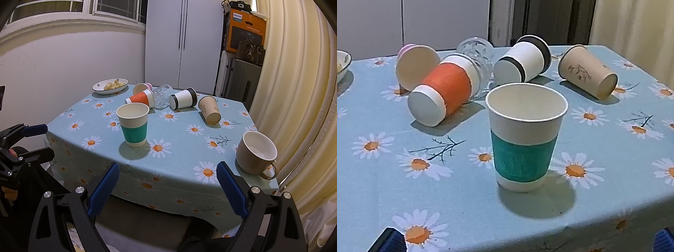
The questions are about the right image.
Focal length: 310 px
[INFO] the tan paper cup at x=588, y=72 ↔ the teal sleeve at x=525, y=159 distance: 26 cm.
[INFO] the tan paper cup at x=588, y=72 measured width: 6 cm.
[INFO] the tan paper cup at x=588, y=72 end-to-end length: 11 cm.
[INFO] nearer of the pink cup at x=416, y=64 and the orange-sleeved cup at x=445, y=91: The orange-sleeved cup.
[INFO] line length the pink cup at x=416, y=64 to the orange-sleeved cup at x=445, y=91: 12 cm.
